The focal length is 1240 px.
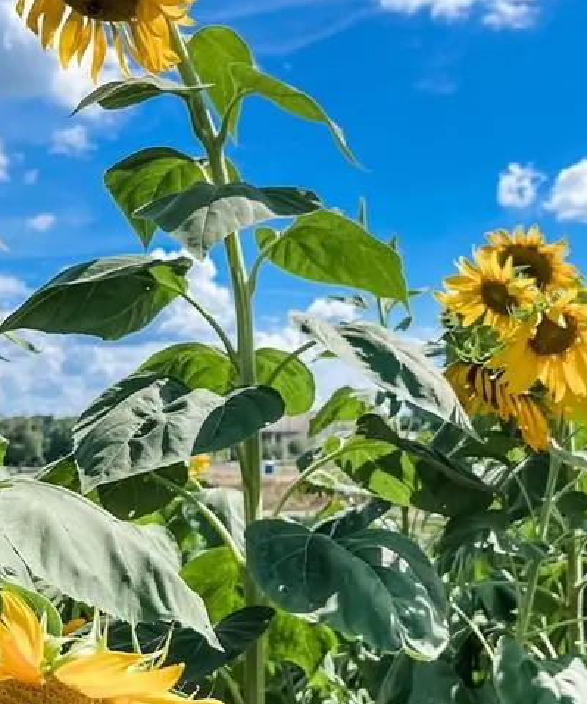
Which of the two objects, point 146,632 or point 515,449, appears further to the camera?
point 515,449

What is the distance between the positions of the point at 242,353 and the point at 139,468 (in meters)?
0.33

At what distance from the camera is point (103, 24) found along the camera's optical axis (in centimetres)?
164

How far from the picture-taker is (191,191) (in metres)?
1.38

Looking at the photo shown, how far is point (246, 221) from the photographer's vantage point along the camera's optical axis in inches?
50.9

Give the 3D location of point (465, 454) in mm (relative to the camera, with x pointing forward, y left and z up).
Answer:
(1974, -276, -165)

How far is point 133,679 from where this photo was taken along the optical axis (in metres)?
0.81

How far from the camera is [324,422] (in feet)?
5.91

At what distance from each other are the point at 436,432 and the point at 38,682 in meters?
1.24

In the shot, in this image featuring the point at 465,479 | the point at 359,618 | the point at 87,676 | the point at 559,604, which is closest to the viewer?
the point at 87,676

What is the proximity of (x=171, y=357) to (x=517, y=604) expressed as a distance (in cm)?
88

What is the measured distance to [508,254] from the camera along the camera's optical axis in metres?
2.13

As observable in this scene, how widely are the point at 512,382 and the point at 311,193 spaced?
0.57m

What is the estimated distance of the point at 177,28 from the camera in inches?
61.7

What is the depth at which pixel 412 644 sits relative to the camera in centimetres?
139

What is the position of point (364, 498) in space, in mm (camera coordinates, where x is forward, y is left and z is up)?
(2661, -152, -315)

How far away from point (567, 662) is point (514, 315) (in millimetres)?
519

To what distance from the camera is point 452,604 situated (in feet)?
6.36

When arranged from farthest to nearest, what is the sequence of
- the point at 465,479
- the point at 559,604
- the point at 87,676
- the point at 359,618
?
the point at 559,604 > the point at 465,479 > the point at 359,618 > the point at 87,676

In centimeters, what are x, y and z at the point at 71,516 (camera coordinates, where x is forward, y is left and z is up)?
(93, 16, -12)

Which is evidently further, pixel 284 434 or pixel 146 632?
pixel 284 434

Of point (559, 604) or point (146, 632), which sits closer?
point (146, 632)

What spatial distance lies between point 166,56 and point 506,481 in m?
0.83
